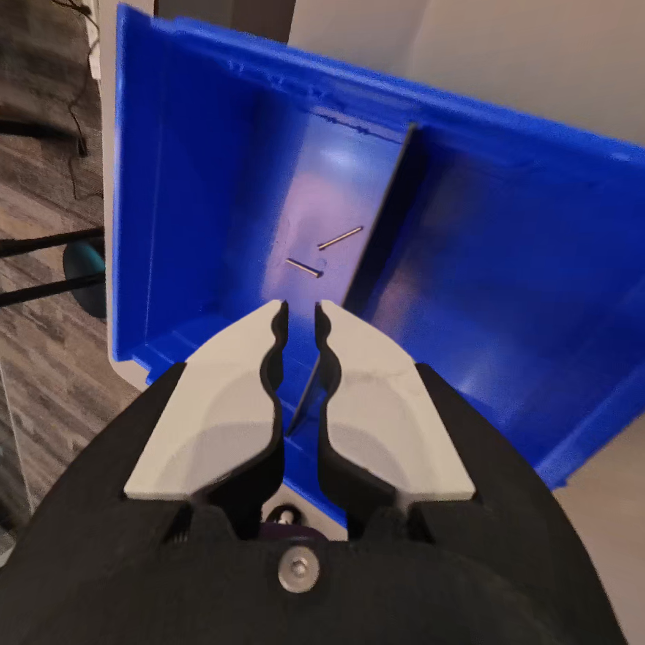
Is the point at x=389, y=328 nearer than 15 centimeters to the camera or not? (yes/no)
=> no
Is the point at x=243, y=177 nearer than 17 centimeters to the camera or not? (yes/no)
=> no
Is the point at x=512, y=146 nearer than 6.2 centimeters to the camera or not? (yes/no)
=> no
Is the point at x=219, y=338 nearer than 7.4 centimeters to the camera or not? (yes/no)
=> no
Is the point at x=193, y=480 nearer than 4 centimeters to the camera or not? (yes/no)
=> no
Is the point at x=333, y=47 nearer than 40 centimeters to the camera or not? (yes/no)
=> yes
